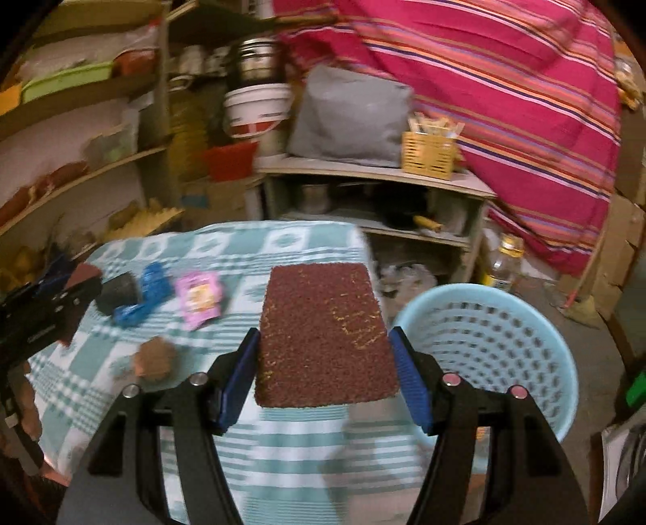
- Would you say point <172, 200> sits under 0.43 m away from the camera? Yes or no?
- no
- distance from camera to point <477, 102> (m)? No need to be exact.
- 0.70 m
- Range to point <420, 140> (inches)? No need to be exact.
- 25 in
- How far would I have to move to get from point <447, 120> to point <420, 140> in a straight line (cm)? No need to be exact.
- 29 cm
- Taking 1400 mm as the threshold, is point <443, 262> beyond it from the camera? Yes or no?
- no
